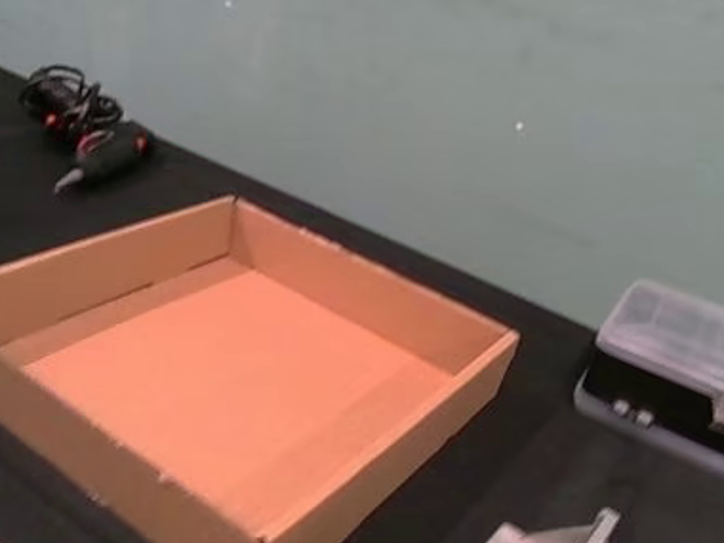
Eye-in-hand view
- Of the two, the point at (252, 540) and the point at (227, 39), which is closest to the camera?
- It looks like the point at (252, 540) is nearer.
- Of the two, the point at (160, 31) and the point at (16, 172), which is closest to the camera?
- It looks like the point at (16, 172) is nearer.
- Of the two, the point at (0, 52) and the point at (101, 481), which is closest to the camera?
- It looks like the point at (101, 481) is nearer.
